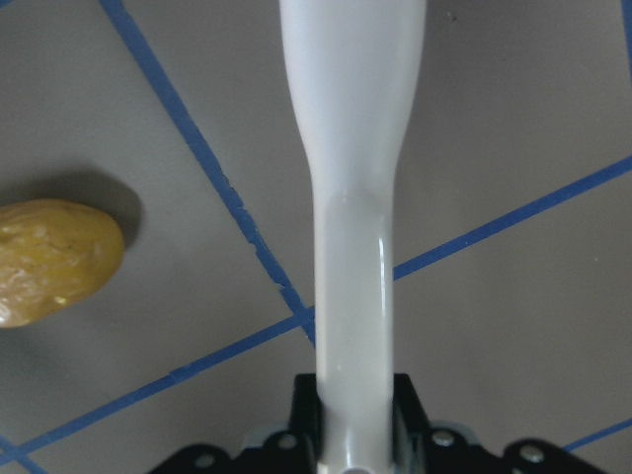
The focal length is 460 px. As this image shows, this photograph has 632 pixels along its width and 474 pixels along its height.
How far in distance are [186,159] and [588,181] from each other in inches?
9.72

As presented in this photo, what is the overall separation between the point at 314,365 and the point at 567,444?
251 mm

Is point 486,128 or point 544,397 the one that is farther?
point 544,397

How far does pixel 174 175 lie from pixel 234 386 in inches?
6.38

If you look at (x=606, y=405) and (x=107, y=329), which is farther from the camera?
(x=606, y=405)

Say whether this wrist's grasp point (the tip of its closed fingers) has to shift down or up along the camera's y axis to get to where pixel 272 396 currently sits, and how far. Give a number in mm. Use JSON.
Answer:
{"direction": "down", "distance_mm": 59}

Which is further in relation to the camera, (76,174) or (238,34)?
(76,174)

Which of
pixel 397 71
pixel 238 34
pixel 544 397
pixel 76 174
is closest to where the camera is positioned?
pixel 397 71

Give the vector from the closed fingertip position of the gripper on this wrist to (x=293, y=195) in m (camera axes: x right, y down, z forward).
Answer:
(-0.026, -0.084, 0.111)

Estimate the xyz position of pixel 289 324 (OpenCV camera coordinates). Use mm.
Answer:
(-19, 58, 313)

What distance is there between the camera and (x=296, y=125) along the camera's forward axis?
0.833 ft

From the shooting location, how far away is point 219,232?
0.28 m

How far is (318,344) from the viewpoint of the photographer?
0.441 ft

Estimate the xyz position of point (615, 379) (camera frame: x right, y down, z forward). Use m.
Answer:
(0.244, 0.115, 0.373)

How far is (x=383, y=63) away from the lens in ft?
0.40

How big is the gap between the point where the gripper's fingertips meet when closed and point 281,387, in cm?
18.8

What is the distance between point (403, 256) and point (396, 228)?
2.1 centimetres

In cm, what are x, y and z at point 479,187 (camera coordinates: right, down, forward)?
(10.0, -3.2, 28.3)

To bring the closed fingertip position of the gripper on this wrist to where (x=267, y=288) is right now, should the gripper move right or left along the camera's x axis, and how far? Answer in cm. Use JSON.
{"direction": "left", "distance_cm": 4.5}

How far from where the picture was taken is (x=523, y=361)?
13.85 inches

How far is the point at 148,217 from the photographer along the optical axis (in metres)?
0.27

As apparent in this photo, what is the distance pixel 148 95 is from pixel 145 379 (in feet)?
0.64

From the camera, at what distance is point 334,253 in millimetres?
129

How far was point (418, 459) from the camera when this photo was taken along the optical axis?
0.12 metres

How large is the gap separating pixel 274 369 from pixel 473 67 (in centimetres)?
23.5

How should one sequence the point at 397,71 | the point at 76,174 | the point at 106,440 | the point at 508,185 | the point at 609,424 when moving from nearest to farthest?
the point at 397,71 < the point at 76,174 < the point at 508,185 < the point at 106,440 < the point at 609,424

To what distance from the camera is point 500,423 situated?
38.0 centimetres
